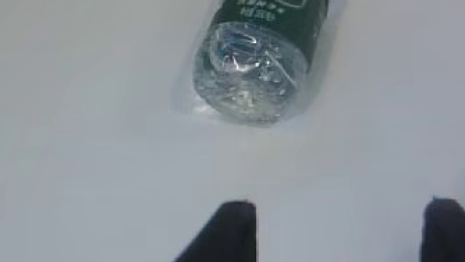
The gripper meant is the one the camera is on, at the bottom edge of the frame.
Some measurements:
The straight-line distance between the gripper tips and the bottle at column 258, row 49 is 247 millimeters.
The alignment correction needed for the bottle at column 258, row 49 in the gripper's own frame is 39 millimeters left and 47 millimeters down.
